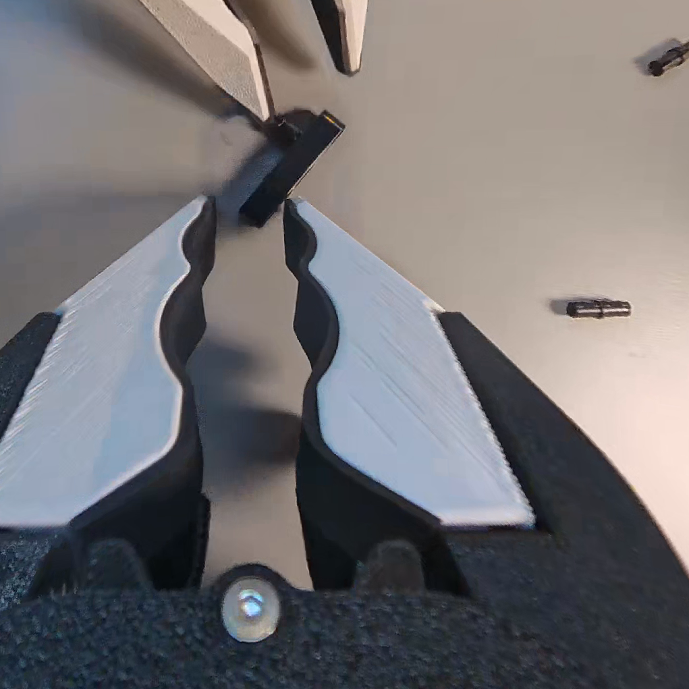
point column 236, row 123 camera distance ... 15.0 centimetres
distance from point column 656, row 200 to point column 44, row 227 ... 18.2 centimetres
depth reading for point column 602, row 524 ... 7.3 centimetres
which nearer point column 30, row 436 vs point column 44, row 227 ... point column 30, row 436
